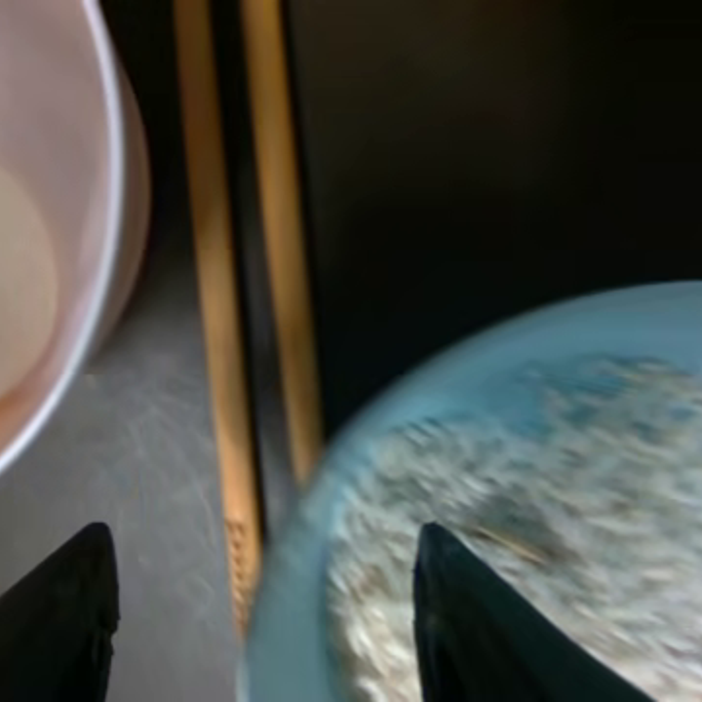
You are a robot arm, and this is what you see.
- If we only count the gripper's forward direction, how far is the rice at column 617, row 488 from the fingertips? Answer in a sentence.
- Ignoring sideways offset, the rice at column 617, row 488 is ahead of the fingertips along the gripper's axis by 3.2 cm.
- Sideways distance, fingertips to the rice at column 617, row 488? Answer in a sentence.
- The side-to-side move that centers the gripper on the rice at column 617, row 488 is 7.2 cm right.
